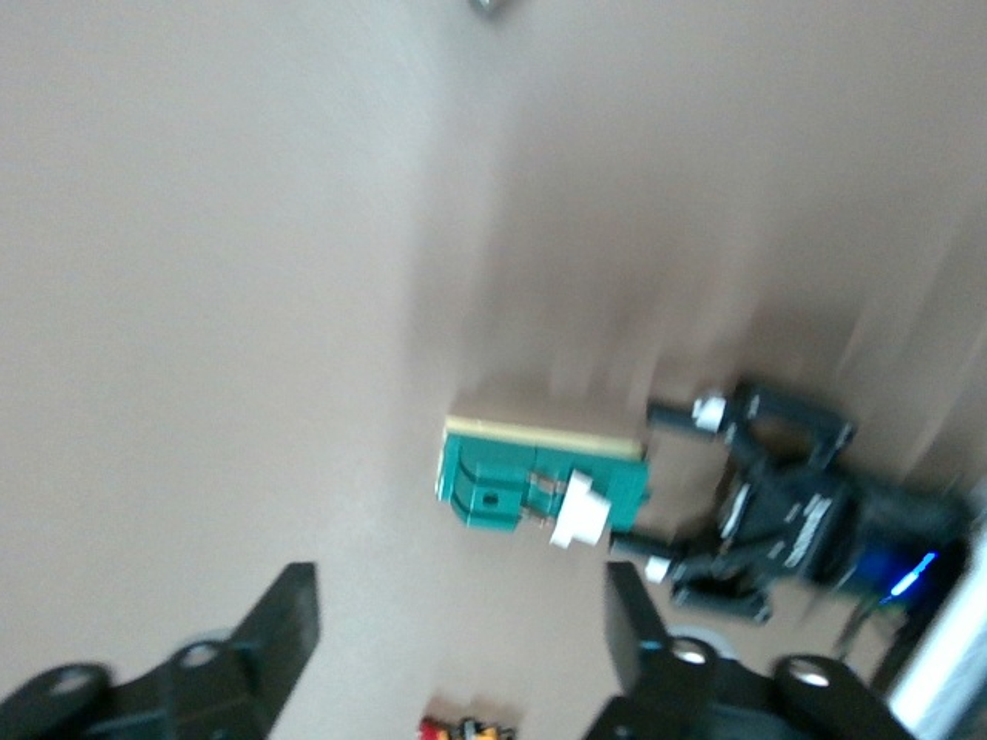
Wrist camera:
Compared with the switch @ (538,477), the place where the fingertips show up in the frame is lower.
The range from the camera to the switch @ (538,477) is 327 mm.
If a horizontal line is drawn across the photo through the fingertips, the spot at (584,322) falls above it.
